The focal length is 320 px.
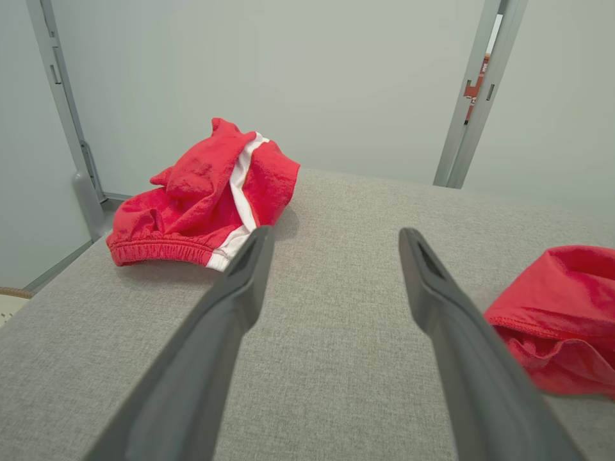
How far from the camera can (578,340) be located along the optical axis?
181 mm

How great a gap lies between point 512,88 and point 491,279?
566 millimetres

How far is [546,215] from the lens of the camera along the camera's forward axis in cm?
41.7

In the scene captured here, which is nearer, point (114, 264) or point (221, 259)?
point (221, 259)

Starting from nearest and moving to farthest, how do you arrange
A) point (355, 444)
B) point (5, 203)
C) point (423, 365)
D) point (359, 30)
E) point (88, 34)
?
point (355, 444) < point (423, 365) < point (5, 203) < point (359, 30) < point (88, 34)

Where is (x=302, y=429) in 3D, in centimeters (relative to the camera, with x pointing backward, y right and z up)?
(-19.3, -0.3, -12.1)

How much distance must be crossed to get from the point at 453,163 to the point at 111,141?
2.975 ft

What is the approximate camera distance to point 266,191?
0.995 feet

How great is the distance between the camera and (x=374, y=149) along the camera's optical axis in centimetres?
76.1

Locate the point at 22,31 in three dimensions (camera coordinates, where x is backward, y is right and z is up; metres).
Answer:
(-0.518, -0.484, 0.338)

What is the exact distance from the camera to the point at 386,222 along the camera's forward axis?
36.5 centimetres

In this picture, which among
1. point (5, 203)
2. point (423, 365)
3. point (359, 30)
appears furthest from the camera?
point (359, 30)

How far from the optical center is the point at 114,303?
0.263m

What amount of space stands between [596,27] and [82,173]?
110.5 centimetres

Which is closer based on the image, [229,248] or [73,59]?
[229,248]

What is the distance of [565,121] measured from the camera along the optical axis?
65.0 cm

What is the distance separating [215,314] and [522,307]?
0.220 metres

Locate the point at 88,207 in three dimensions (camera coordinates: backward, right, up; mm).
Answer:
(-715, -488, 51)

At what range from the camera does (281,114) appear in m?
0.755

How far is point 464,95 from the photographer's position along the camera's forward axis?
0.665 m

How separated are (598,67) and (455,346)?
85.6 centimetres

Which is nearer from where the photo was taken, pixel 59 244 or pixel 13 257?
pixel 13 257

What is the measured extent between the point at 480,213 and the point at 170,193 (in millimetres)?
374
